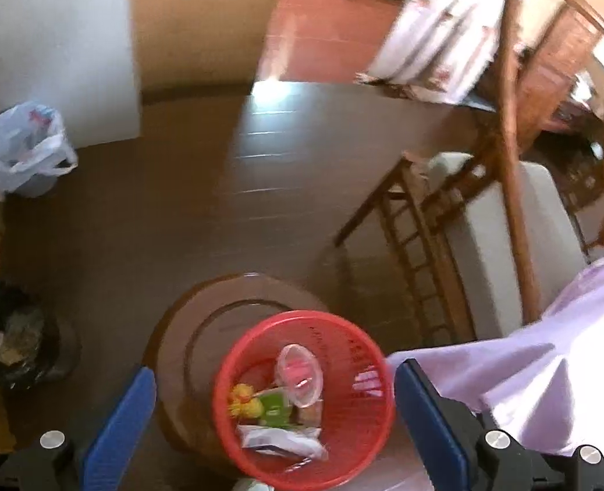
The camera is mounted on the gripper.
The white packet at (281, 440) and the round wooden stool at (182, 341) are 0.232 meters apart.
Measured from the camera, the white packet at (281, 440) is 0.382 meters away.
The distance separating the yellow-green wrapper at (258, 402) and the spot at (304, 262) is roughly 0.643 meters.
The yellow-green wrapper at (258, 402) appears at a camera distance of 0.478 meters.
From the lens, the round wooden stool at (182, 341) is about 0.524 meters away.
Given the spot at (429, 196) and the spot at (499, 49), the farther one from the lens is the spot at (429, 196).
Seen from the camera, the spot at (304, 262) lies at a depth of 1.093 meters.
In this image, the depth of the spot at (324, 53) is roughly 1.918 meters.
